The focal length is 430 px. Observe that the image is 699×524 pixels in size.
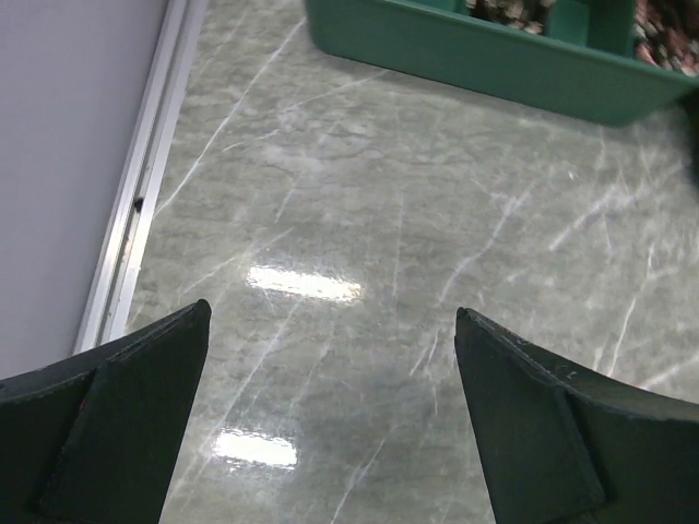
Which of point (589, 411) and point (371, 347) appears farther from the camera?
point (371, 347)

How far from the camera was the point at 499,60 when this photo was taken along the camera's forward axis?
0.303m

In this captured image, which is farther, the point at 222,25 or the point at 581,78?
the point at 222,25

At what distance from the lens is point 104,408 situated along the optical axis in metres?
0.086

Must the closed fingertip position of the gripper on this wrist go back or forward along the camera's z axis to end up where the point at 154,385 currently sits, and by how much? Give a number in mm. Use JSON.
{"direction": "back", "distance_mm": 41}

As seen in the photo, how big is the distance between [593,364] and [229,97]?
0.355 m

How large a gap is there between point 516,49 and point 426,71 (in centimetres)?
7.6

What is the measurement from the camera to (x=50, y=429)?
71 millimetres

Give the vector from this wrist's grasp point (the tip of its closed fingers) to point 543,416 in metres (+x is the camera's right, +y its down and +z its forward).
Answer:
(0.044, 0.012, -0.067)

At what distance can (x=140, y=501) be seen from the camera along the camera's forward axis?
0.334ft

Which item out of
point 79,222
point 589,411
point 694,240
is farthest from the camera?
point 694,240

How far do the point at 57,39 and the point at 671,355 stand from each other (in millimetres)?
493

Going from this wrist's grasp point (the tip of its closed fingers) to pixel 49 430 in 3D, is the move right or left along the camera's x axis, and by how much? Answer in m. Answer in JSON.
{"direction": "left", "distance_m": 0.044}

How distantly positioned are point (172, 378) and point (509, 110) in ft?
1.117

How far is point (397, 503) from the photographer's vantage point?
30.3cm

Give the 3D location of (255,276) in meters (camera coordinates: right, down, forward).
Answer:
(-0.070, 0.009, 0.322)

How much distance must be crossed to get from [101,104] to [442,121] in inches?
10.57

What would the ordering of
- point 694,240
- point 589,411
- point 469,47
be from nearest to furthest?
point 589,411 < point 469,47 < point 694,240

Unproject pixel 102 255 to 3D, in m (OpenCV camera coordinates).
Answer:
(-0.198, -0.007, 0.342)

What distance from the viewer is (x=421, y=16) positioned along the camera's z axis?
276mm

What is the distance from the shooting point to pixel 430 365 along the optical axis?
0.320 meters

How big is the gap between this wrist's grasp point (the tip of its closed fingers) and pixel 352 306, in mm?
175

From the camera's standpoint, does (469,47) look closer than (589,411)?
No

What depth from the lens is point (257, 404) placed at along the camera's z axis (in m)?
0.308

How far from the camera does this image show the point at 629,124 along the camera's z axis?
0.361 meters

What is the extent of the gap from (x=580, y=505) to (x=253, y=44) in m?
0.376

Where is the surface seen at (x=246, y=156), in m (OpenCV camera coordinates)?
(-0.080, -0.085, 0.336)
